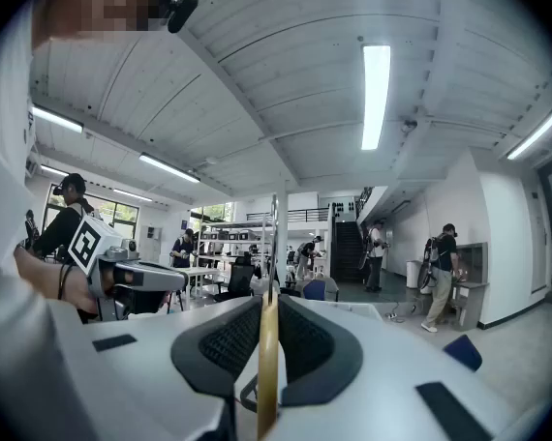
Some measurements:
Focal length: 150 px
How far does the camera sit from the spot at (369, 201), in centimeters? 440.7 centimeters.
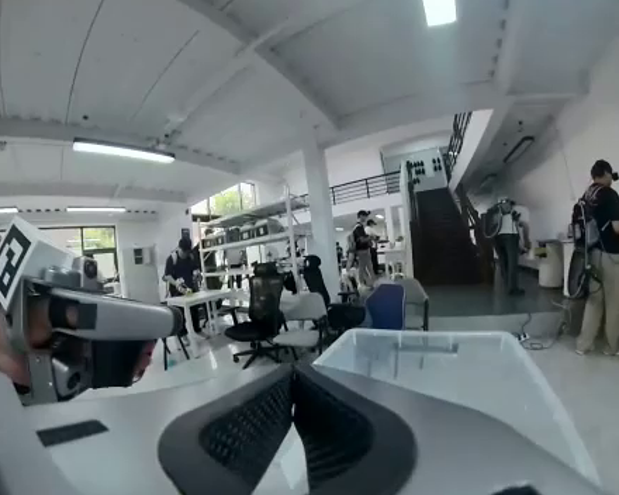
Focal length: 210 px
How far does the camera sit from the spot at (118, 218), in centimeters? 419.7 centimeters.
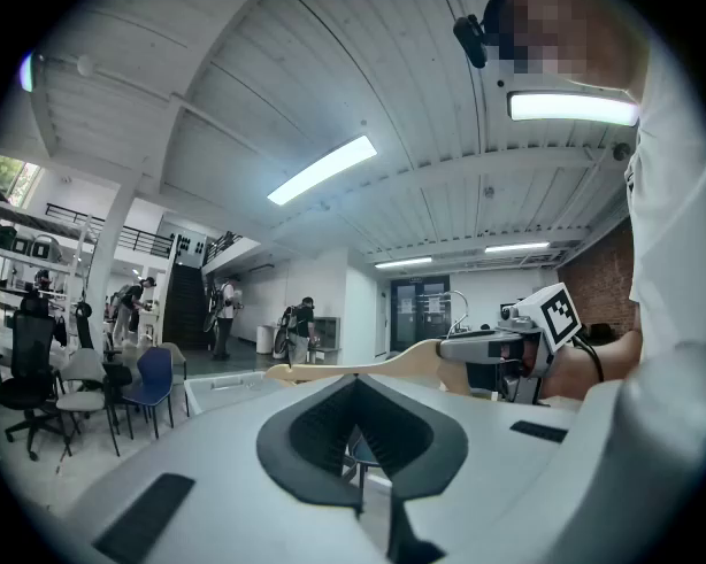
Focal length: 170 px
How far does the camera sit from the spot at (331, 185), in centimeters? 201.8 centimeters.
